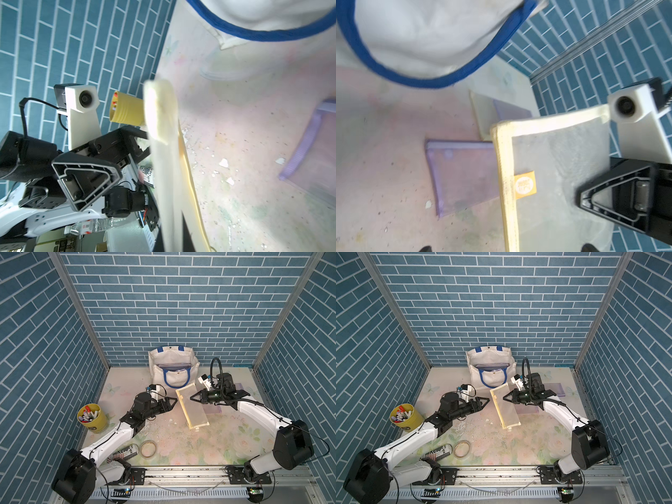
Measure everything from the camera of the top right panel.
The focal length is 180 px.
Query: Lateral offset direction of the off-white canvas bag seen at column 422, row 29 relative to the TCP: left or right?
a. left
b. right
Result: a
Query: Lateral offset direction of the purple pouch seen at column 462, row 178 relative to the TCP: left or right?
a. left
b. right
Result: a
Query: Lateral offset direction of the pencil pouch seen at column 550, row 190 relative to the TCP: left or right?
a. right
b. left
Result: a
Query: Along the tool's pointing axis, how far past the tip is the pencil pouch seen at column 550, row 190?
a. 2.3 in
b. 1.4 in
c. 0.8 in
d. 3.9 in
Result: a
